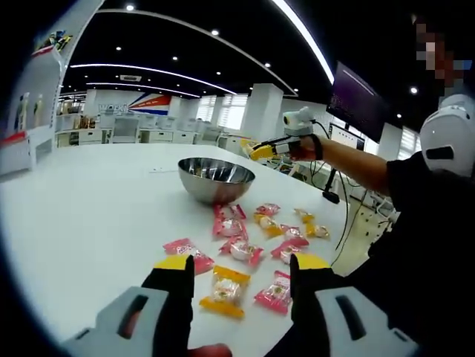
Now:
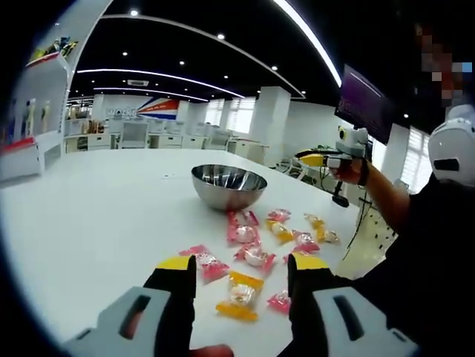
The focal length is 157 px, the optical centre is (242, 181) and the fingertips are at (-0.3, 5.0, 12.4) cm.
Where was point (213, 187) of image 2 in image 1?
[200, 180]
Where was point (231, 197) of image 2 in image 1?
[218, 190]
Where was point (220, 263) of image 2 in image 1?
[204, 257]
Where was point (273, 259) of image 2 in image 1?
[260, 253]
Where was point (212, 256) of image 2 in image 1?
[196, 249]
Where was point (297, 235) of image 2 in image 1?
[285, 229]
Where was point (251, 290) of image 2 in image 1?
[236, 285]
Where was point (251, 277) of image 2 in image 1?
[237, 272]
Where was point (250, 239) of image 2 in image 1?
[236, 233]
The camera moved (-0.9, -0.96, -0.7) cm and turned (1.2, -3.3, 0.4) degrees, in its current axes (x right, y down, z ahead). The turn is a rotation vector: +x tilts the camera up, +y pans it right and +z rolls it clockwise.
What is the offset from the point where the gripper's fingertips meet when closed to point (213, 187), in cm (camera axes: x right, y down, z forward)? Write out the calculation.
Match in image 1: (200, 180)
Lens distortion: small
Without the rotation = (200, 180) rotated by (-1.2, 3.3, -0.4) degrees = (210, 184)
Disparity in x = 210 - 213 = -3 px, too small to triangulate
Depth ≈ 32.0 cm
Right of the camera ≈ -6.0 cm
Down from the camera ≈ 1.4 cm
From the fingertips = (right, down, depth) - fingertips = (-6.0, 1.4, 32.0) - (-0.3, 5.0, 12.4) = (-5.7, -3.6, 19.6) cm
Between the fingers? no
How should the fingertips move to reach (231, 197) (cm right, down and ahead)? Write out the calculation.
Match in image 1: (218, 190)
Lens distortion: small
Without the rotation = (218, 190) rotated by (-1.2, 3.3, -0.4) degrees = (227, 193)
Disparity in x = 227 - 231 = -4 px, too small to triangulate
Depth ≈ 33.0 cm
Right of the camera = (x - centre x) × depth / focal length = (231 - 242) × 33.0 / 157 = -2.3 cm
Down from the camera = (y - centre y) × depth / focal length = (197 - 181) × 33.0 / 157 = 3.4 cm
From the fingertips = (right, down, depth) - fingertips = (-2.3, 3.4, 33.0) - (-0.3, 5.0, 12.4) = (-2.0, -1.6, 20.6) cm
Between the fingers? no
